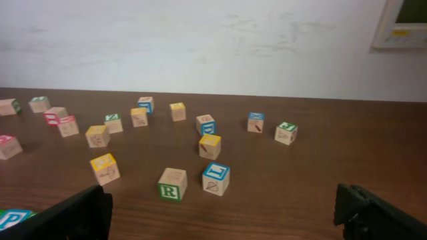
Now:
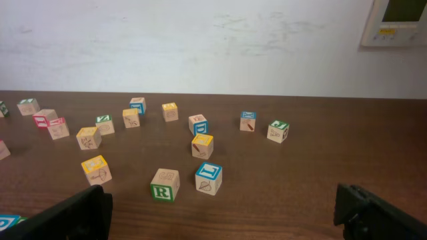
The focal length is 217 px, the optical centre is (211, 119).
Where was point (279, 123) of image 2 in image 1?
[288, 124]
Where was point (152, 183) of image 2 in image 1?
[160, 182]
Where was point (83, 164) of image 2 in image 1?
[91, 162]
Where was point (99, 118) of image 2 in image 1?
[107, 116]
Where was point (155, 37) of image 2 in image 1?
[164, 36]
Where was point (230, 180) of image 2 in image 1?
[237, 181]
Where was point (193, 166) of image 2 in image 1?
[201, 166]
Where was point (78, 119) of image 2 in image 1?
[88, 117]
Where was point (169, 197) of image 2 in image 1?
[176, 197]
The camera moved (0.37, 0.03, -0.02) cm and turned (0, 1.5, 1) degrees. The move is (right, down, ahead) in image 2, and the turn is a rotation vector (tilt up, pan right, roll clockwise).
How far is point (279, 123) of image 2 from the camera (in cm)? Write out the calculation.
In image 1: (288, 124)
Lens distortion: small
With the camera's turn undone = (288, 124) rotated by (0, -1.5, -1) degrees = (282, 123)
Parallax in x = 282 − 279 = 3 px, too small to triangulate
Depth by eye ≈ 42.7 cm
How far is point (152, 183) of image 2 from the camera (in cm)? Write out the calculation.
In image 1: (160, 182)
Lens distortion: small
With the camera's turn undone = (160, 182) rotated by (0, -1.5, -1) degrees = (155, 183)
Parallax in x = 155 − 152 = 3 px, too small to triangulate
Depth by eye ≈ 29.1 cm
